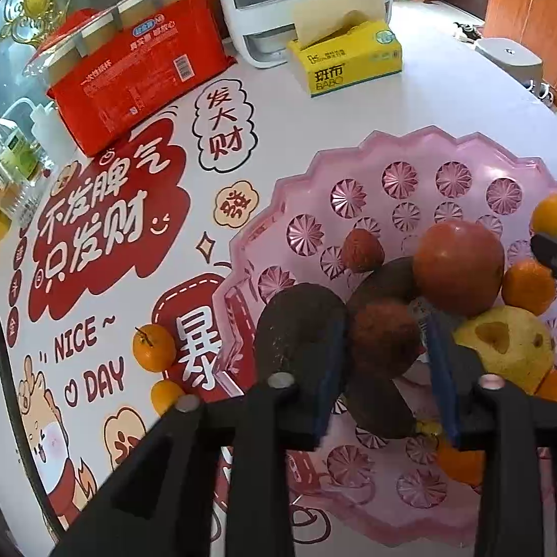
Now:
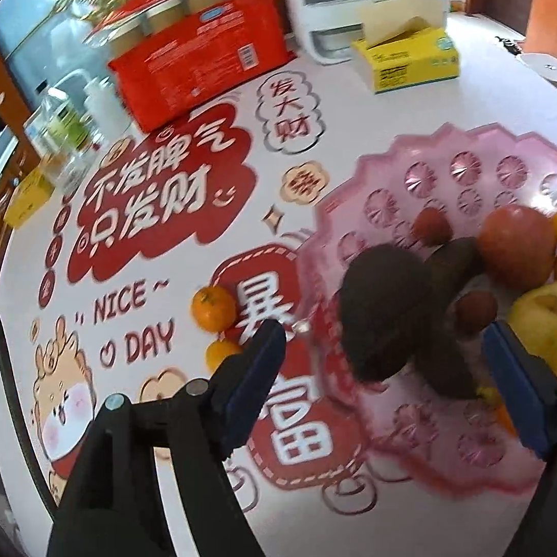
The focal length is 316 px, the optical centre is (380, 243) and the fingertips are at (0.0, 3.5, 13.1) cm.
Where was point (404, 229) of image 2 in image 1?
[332, 255]
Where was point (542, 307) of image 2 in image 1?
[483, 340]
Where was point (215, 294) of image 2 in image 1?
[152, 335]
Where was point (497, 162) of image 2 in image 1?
[436, 170]
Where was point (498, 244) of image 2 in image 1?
[435, 266]
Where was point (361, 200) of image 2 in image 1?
[282, 227]
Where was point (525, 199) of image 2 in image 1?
[469, 208]
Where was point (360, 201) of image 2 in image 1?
[281, 228]
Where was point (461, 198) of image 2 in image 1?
[396, 213]
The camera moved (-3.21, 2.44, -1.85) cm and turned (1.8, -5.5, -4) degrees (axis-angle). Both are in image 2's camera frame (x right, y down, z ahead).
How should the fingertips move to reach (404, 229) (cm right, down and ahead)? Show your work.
Same point in image 1: (332, 255)
Lens distortion: small
Without the rotation = (332, 255) rotated by (-1.8, 5.5, 4) degrees = (362, 262)
Disparity in x = 362 - 404 = -42 px
Pixels from centre = 362 - 380 = -18 px
Depth = (focal length * move right - pixels from centre * move ahead) / disparity = (316 * (-3.21) - (-18) * (-1.85)) / (-42) = (-1014.36 - 33.3) / (-42) = -1047.66 / (-42) = 24.9 cm
Right of the camera = (x - centre x) * depth / focal length = (404 - 380) * 24.9 / 316 = 1.9 cm
Down from the camera = (y - centre y) * depth / focal length = (229 - 243) * 24.9 / 316 = -1.1 cm
From the fingertips = (right, down, depth) - fingertips = (1.9, -1.1, 24.9) - (0.0, 3.5, 13.1) = (1.9, -4.6, 11.8) cm
Between the fingers? no
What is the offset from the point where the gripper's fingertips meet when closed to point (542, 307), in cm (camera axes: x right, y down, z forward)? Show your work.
Same point in image 1: (483, 340)
Lens distortion: large, but it mostly cancels out here
Without the rotation = (483, 340) rotated by (-1.8, 5.5, 4) degrees = (511, 363)
Disparity in y = 363 - 307 = 56 px
Pixels from centre = 363 - 243 = 120 px
Depth = (focal length * move down - pixels from centre * move ahead) / disparity = (316 * 2.44 - 120 * (-1.85)) / 56 = (771.04 - (-222)) / 56 = 993.04 / 56 = 17.7 cm
Right of the camera ≈ 10.2 cm
Down from the camera ≈ 4.0 cm
From the fingertips = (right, down, depth) - fingertips = (10.2, 4.0, 17.7) - (0.0, 3.5, 13.1) = (10.2, 0.5, 4.6) cm
Between the fingers? no
